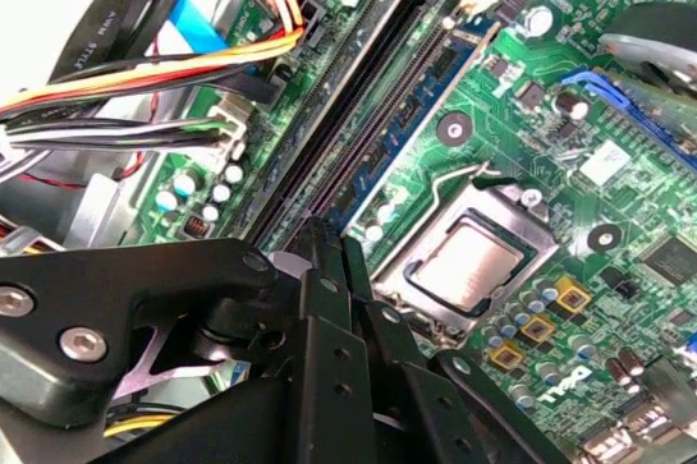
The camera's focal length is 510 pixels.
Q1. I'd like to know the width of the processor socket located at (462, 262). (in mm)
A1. 57 mm

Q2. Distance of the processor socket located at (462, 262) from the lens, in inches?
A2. 7.6 in

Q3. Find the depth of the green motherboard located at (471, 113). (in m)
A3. 0.169 m

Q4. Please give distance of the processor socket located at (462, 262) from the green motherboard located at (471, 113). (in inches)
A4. 2.2 in

